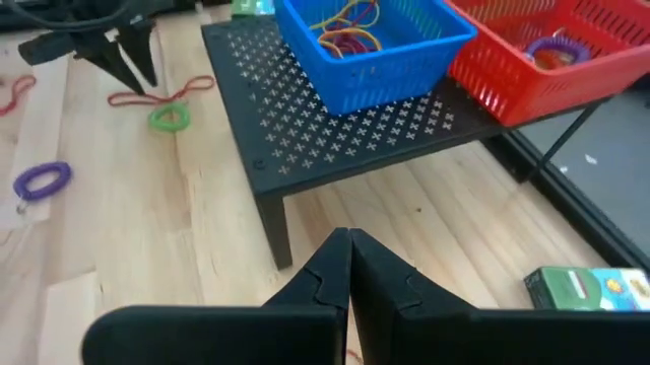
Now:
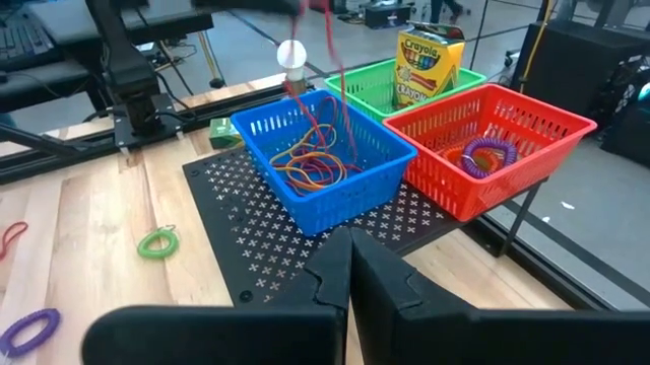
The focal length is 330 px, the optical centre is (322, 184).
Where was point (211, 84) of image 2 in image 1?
out of view
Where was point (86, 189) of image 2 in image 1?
hidden
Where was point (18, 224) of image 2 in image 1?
[27, 77]
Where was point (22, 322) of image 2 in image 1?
[35, 171]
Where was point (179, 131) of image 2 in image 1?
[198, 2]
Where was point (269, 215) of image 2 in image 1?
[293, 89]
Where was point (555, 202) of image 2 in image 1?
[578, 153]
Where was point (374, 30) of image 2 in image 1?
out of view
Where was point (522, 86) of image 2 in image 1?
hidden
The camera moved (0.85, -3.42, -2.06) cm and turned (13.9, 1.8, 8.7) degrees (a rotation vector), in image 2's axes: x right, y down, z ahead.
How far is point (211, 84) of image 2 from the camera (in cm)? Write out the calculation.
In image 1: out of view, so can't triangulate
Estimated depth ~ 134.6 cm
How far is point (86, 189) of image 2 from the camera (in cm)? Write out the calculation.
In image 1: hidden, so can't triangulate
Estimated depth ~ 56.0 cm
